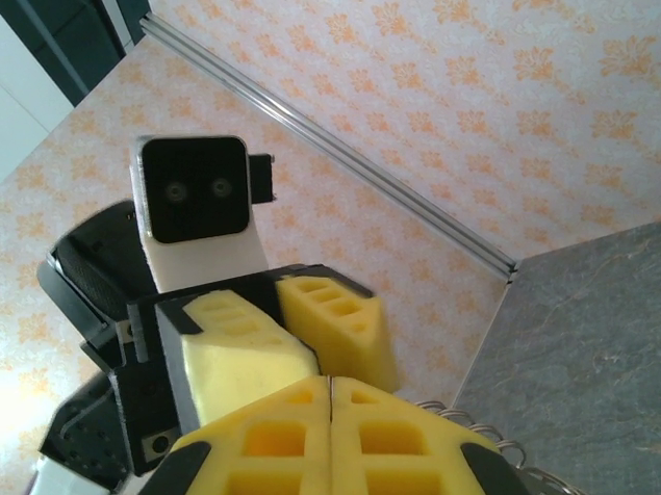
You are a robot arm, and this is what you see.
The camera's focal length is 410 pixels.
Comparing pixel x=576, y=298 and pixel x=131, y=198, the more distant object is pixel x=131, y=198.
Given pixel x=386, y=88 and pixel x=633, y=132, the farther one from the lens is pixel x=386, y=88.
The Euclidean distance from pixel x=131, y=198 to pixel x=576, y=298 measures 0.807 meters.
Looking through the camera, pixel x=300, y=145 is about 0.884 meters away.
